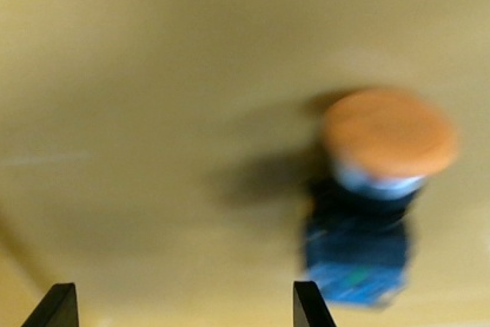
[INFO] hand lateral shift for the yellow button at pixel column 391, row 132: 6 centimetres right.
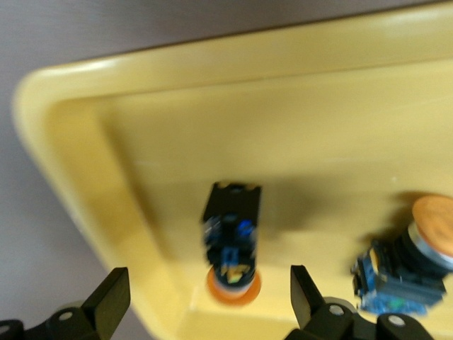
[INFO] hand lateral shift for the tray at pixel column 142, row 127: 4 centimetres left.
